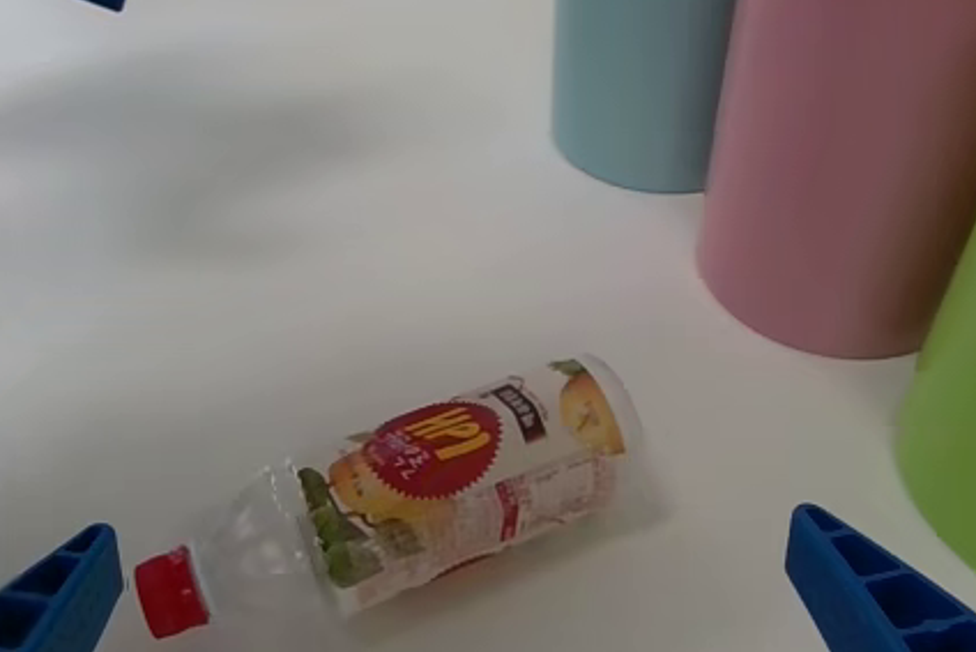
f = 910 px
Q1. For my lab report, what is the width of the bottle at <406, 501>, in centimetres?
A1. 6.7 centimetres.

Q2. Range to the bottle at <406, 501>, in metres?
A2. 0.351 metres.

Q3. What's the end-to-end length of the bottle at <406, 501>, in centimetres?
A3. 20.8 centimetres.

